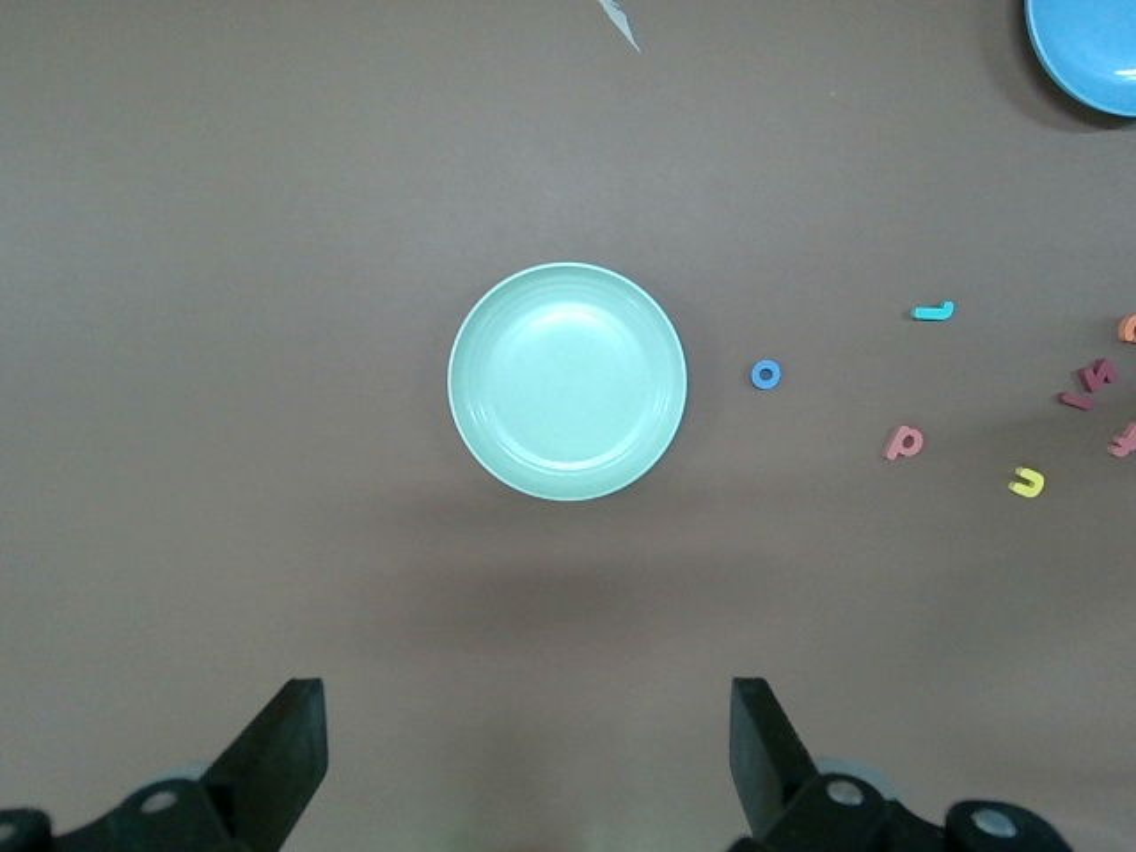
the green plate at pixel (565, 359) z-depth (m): 0.582
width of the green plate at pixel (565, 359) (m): 0.195
